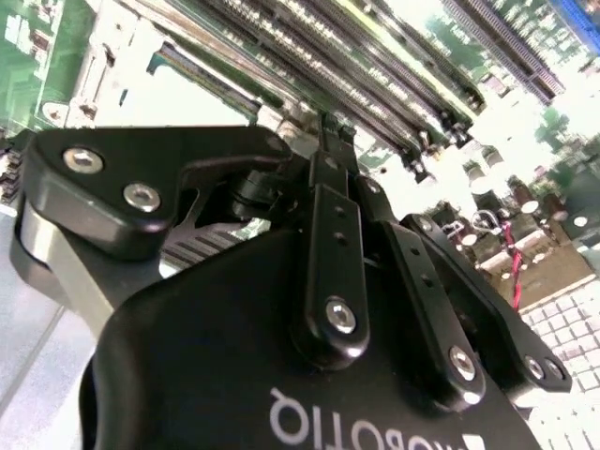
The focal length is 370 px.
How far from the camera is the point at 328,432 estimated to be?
5.9cm

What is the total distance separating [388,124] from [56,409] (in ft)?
0.57

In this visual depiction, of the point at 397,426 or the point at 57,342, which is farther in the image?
the point at 57,342

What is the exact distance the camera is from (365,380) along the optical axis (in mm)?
70

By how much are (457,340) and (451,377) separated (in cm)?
1.2

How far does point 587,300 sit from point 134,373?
17.1 centimetres

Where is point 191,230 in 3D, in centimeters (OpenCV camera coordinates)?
(-3.0, 0.2, 10.4)

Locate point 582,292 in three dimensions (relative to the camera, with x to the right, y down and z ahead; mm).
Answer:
(118, 28, 151)

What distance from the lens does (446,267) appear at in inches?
4.52

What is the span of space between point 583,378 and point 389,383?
11.5 centimetres

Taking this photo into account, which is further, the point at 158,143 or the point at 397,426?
the point at 158,143

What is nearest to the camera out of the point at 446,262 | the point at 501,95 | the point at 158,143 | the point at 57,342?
the point at 158,143

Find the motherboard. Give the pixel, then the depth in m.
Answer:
(38, 57), 0.136 m

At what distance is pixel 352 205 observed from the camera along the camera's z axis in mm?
107

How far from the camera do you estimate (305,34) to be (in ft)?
0.41

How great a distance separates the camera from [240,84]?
5.43 inches

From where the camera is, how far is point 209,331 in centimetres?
6.3

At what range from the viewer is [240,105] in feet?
0.46
